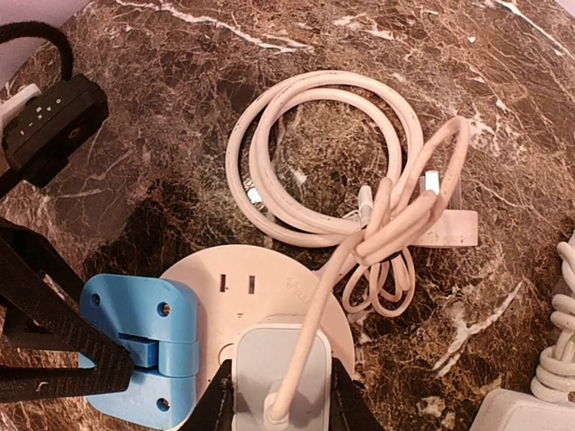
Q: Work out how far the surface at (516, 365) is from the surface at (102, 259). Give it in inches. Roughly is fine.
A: 10 inches
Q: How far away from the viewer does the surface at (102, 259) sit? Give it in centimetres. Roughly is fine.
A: 17 centimetres
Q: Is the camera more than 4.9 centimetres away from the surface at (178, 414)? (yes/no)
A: Yes
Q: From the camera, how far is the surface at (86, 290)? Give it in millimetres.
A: 119 millimetres
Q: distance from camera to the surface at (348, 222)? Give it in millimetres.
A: 143 millimetres
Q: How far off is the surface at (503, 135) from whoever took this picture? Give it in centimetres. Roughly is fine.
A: 15 centimetres
